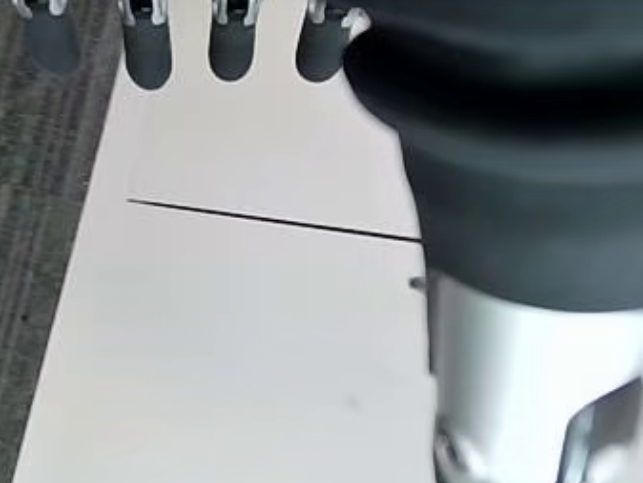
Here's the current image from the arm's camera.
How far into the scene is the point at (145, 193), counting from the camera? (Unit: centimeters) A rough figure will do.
62
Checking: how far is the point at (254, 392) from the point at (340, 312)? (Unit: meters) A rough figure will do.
0.10
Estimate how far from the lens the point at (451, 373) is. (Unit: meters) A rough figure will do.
0.07
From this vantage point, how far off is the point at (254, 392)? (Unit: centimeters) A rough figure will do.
47
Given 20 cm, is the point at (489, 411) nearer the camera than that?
yep
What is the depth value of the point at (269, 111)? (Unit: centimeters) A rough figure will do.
52
